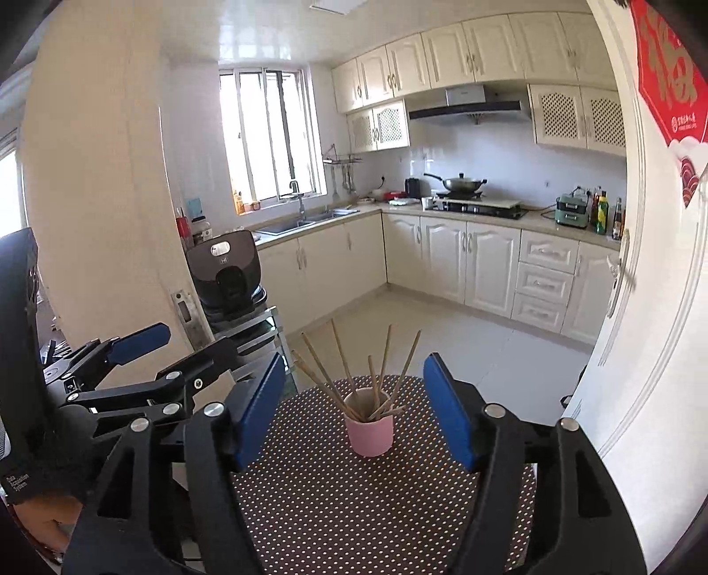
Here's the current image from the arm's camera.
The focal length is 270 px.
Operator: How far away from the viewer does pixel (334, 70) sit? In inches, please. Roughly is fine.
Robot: 84 in
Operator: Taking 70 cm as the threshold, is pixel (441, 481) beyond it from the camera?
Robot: nope
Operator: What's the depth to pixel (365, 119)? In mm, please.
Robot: 2273 mm
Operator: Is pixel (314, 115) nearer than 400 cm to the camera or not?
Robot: yep
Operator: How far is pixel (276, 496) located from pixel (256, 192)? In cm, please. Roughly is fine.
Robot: 225 cm
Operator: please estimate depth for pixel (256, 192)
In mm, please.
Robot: 2136 mm
